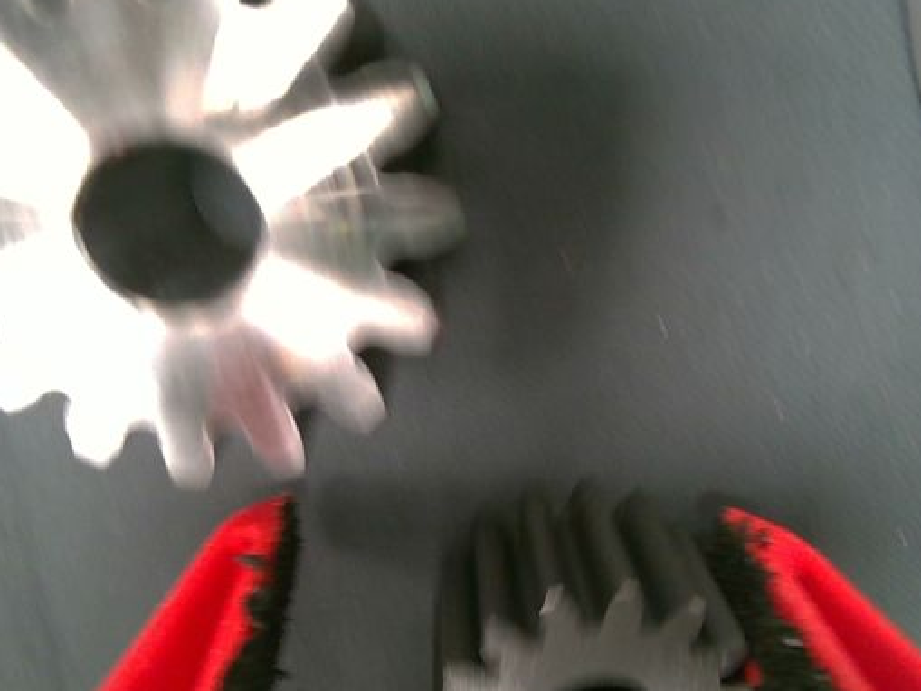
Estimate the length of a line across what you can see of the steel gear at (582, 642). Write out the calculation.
Actual span ≈ 3.6 cm
Opposite edges: (436, 642), (744, 642)
Span in the image = 744 - 436 = 308 px
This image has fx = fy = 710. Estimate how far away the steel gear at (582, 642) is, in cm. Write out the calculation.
Distance from the camera = focal length × actual span / span in the image = 710 × 3.6 / 308 = 8.3 cm
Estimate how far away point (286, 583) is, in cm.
8.8
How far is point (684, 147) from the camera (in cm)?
8.8
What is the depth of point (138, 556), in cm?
11.1
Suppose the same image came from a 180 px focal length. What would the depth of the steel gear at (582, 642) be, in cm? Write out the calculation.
Distance from the camera = focal length × actual span / span in the image = 180 × 3.6 / 308 = 2.1 cm
